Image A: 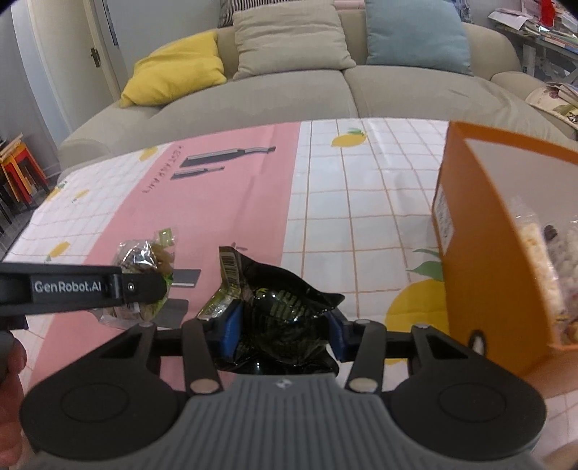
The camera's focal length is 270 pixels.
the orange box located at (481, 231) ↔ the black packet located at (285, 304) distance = 132 mm
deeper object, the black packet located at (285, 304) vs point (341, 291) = Point (341, 291)
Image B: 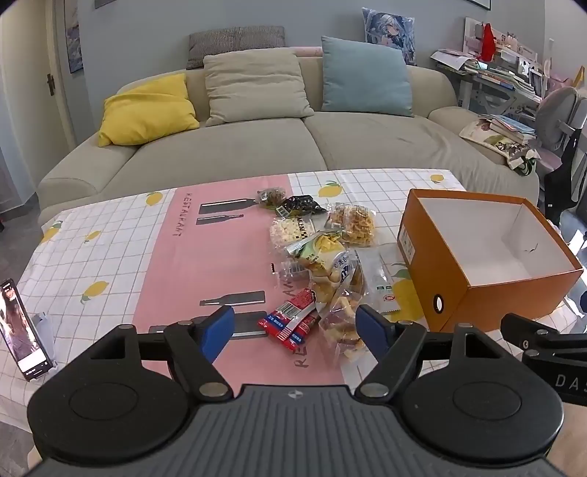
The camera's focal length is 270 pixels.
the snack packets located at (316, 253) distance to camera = 348 mm
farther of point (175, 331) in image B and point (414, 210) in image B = Point (414, 210) in image B
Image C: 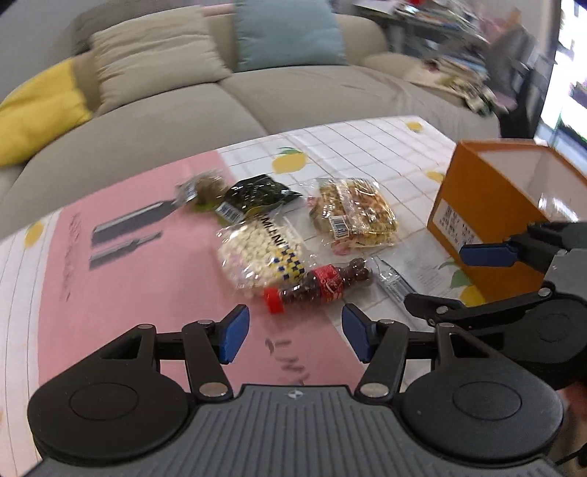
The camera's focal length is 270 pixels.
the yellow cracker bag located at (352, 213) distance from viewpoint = 276 mm
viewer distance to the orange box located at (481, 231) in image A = 142 mm
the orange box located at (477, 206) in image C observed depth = 219 mm
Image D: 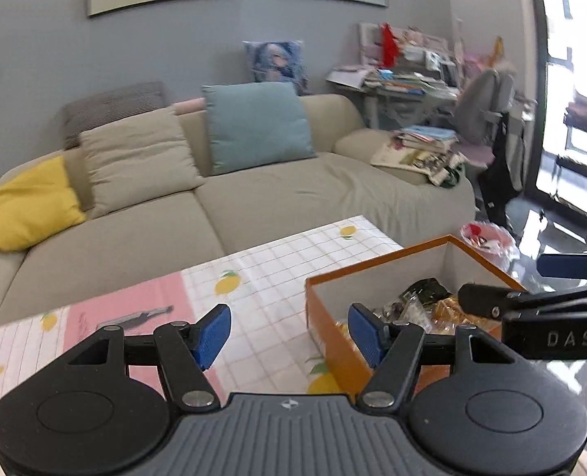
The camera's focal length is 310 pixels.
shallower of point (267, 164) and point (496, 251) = Point (496, 251)
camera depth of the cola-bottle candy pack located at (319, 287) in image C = 215 mm
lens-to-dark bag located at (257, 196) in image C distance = 302 mm
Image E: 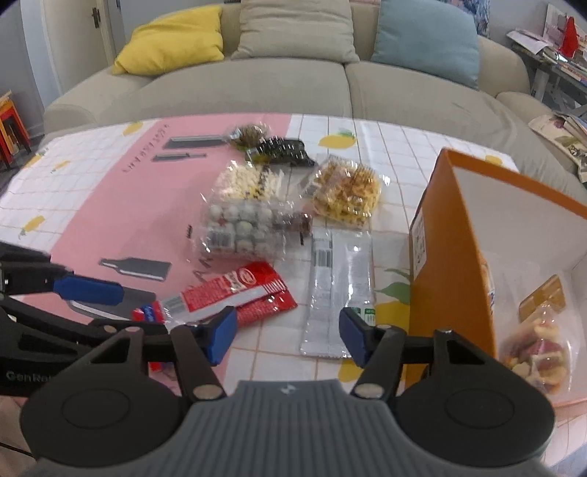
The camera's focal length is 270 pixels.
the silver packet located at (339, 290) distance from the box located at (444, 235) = 108 mm
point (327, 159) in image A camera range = 390 mm
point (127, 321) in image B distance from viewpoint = 360 mm
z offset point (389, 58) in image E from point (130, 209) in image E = 486 mm
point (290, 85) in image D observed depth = 1356 mm
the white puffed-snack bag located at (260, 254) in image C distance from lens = 244 mm
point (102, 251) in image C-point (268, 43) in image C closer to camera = Point (102, 251) in image C
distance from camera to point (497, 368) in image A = 51 mm
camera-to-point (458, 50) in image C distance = 951 mm
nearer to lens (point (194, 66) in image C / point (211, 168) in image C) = Point (211, 168) in image C
